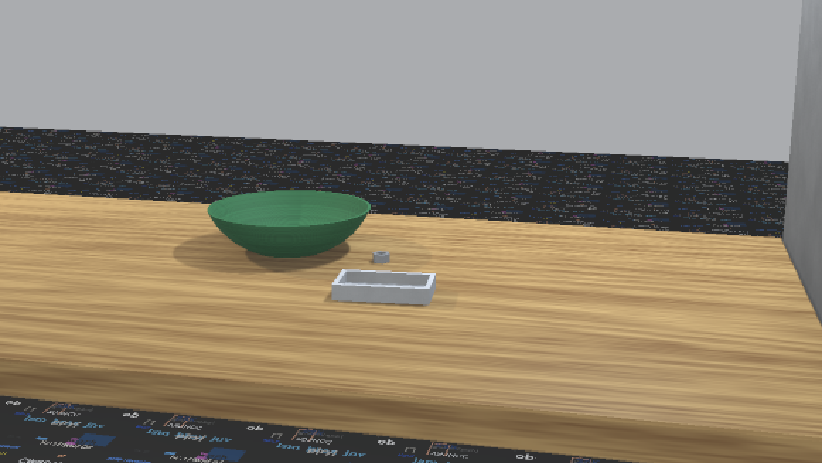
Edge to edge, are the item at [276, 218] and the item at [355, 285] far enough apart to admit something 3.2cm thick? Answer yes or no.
Yes.
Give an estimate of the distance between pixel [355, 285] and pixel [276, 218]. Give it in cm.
25.6
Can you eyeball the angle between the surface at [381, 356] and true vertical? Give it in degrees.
90
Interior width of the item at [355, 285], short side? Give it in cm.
3.9
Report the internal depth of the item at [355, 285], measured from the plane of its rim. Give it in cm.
1.0
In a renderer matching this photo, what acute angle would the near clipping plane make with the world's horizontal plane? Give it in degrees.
76
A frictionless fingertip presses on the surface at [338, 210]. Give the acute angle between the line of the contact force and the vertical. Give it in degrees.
53
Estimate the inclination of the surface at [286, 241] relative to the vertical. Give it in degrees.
39
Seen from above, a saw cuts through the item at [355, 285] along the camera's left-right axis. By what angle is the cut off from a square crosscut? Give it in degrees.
82
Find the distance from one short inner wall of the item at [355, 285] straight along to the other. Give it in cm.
7.8
